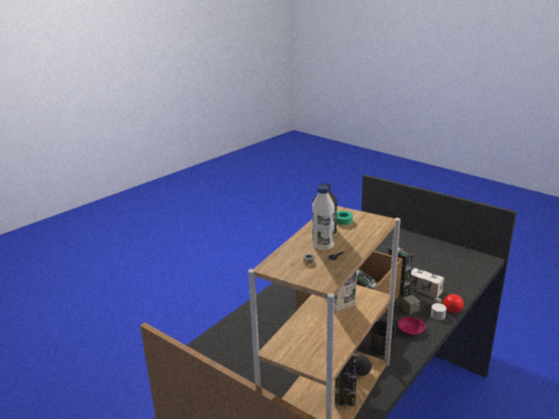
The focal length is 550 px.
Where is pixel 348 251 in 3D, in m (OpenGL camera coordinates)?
(0.185, -0.113, -1.479)

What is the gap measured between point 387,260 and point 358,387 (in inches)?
23.90

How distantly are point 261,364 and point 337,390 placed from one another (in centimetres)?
32.7

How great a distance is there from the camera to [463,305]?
217.9 cm

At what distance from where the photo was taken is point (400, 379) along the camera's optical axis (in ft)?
5.973

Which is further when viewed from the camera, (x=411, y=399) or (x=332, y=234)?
(x=411, y=399)

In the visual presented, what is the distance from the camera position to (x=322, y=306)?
5.624 ft

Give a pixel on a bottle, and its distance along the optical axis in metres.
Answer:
[323,219], 1.451 metres

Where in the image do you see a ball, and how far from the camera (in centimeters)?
(363, 365), 178.6 centimeters

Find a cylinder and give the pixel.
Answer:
(438, 311)

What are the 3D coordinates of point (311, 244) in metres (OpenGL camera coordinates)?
(0.088, -0.096, -1.522)

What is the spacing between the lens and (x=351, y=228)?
1602 mm

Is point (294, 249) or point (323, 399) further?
point (323, 399)

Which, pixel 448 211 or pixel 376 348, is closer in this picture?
pixel 376 348

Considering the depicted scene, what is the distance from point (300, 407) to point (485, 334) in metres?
1.362

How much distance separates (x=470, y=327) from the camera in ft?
8.945

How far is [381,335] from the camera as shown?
6.471 feet

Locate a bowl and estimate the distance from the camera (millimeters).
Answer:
(411, 325), 2067 millimeters

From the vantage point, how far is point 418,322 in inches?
81.29

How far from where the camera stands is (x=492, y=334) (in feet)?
8.737

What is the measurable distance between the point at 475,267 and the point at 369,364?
0.889m
